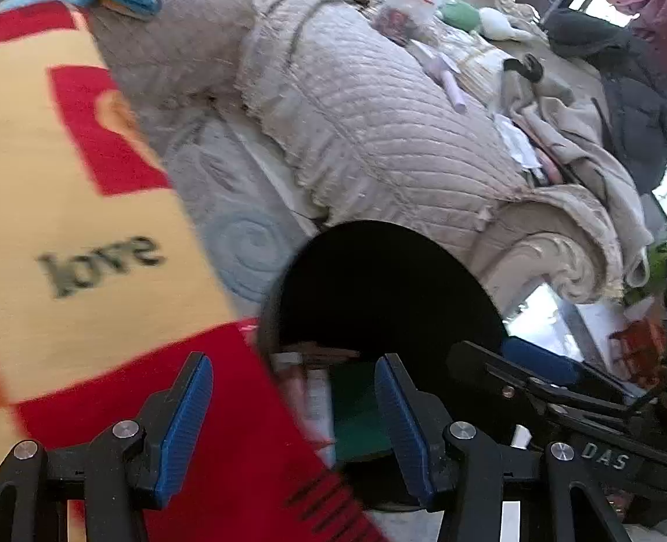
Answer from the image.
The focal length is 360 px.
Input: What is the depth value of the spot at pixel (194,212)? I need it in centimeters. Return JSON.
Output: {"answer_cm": 78.6}
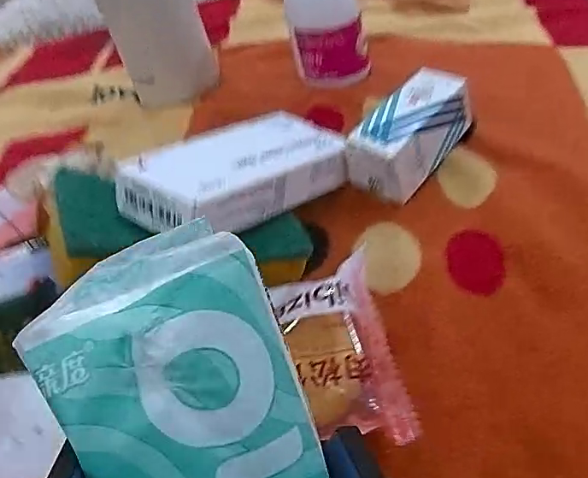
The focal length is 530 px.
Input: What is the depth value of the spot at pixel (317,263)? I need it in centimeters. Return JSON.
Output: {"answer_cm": 23.3}
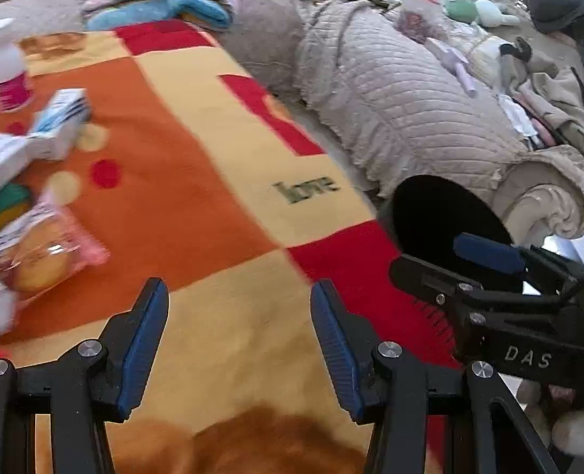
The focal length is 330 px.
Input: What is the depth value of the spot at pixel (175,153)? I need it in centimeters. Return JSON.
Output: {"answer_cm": 26.3}
